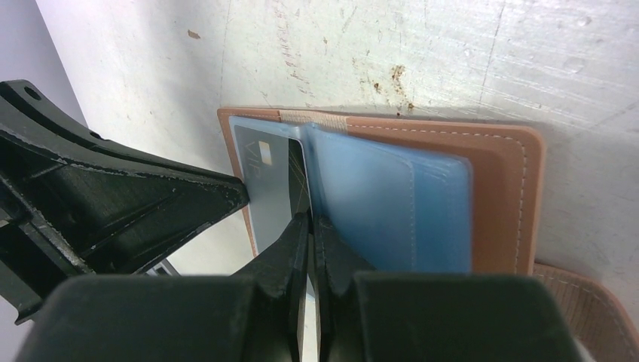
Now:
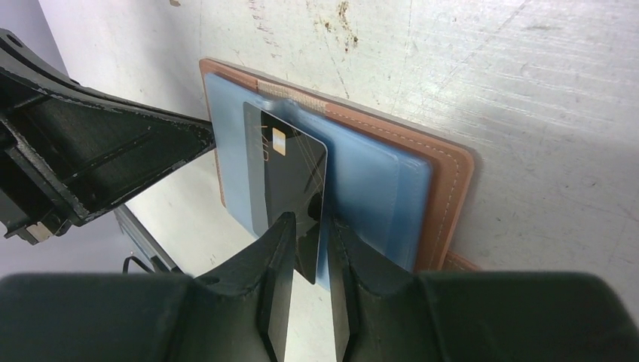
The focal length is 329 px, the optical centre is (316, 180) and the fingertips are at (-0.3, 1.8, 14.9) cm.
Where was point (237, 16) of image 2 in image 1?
[267, 60]
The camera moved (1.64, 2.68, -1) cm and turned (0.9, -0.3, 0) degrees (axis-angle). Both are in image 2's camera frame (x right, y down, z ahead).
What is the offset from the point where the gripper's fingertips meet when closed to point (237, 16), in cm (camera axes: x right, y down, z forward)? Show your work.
Same point in image 1: (267, 60)
Lens distortion: small
With the camera's turn undone = (267, 60) rotated by (-0.9, 0.3, 0) degrees = (269, 66)
Parallax in y = 66 - 16 = 50 px
Pixels from centre = 66 - 180 = -114 px
Depth = (focal length * move down - pixels from centre * move ahead) / parallax = (329 * 2.68 - (-114) * (-1)) / 50 = (881.72 - 114) / 50 = 767.72 / 50 = 15.4 cm
Right of the camera = (x - centre x) * depth / focal length = (237 - 316) * 15.4 / 329 = -3.7 cm
Down from the camera = (y - centre y) * depth / focal length = (16 - 180) * 15.4 / 329 = -7.7 cm
From the fingertips = (right, down, depth) - fingertips = (-3.7, -7.7, 15.4) - (-0.3, 1.8, 14.9) = (-3.4, -9.5, 0.5) cm
Would the fingertips close on that exact spot? no
